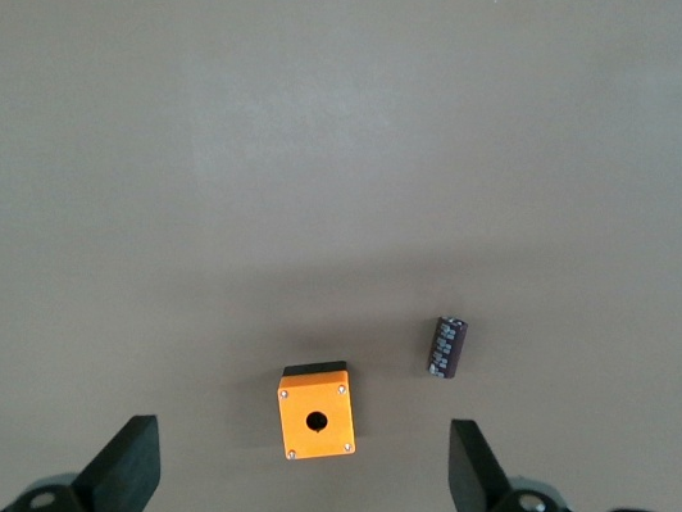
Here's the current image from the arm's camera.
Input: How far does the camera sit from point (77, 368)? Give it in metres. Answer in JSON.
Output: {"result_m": 0.559}
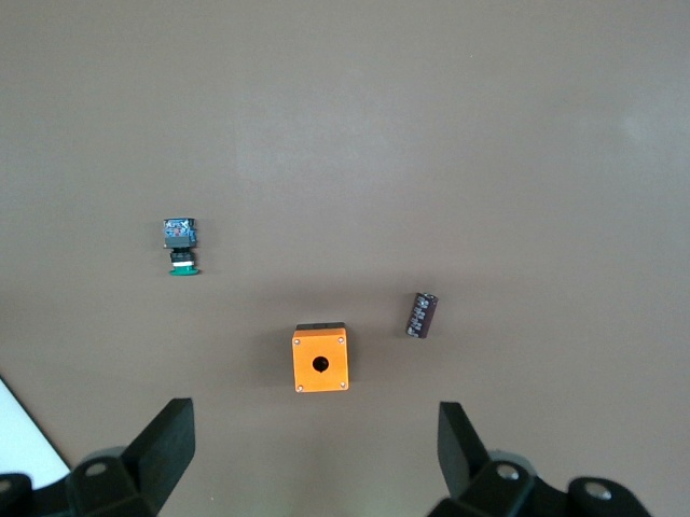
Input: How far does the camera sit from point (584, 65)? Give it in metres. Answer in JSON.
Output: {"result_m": 0.578}
